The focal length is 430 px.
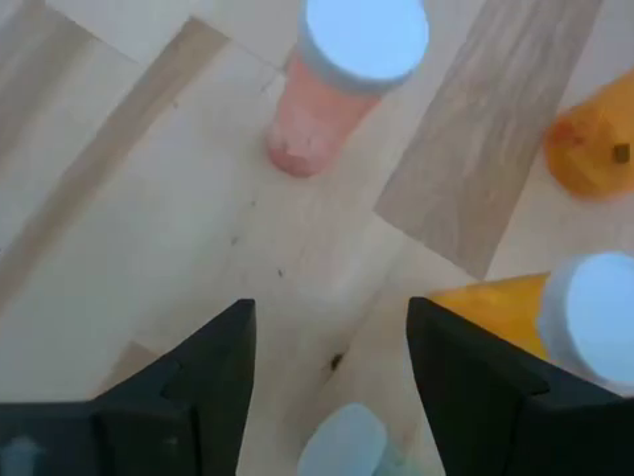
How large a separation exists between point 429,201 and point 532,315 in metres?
0.067

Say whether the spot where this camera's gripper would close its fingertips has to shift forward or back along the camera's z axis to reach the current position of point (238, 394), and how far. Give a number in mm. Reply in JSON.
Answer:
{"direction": "back", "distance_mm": 23}

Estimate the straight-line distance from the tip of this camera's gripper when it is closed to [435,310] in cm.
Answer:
2.9

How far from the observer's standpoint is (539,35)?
0.612 feet

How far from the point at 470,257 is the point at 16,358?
5.76 inches

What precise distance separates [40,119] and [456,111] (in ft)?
0.473

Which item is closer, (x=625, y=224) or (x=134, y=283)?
(x=134, y=283)

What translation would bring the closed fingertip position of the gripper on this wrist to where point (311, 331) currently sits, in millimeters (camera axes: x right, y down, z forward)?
(-2, 10, 25)

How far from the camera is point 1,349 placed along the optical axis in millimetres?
108

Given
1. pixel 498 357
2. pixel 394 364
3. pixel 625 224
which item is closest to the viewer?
pixel 498 357

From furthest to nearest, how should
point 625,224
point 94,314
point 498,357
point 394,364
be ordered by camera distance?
point 625,224 > point 394,364 > point 94,314 > point 498,357

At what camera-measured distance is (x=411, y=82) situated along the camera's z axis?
0.164m

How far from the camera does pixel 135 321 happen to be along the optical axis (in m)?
0.120

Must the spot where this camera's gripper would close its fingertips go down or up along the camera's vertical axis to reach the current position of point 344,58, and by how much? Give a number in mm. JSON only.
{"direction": "up", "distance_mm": 54}

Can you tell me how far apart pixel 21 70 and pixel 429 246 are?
0.144 meters

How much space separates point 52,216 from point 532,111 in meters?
0.179

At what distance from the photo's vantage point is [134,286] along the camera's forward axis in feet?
0.399

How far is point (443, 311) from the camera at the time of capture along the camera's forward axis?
0.095 metres

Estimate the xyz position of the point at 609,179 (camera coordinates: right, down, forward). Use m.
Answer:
(0.103, -0.021, 0.161)

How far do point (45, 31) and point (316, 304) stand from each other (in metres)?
0.123

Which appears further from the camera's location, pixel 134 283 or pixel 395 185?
pixel 395 185

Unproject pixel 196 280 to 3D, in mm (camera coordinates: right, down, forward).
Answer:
(-37, 13, 127)

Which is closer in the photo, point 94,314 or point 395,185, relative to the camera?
point 94,314

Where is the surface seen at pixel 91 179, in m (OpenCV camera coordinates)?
(-0.069, -0.018, 0.124)

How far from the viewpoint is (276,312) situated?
0.434 ft

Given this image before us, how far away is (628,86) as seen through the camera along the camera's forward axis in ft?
0.479

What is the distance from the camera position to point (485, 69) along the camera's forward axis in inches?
6.88
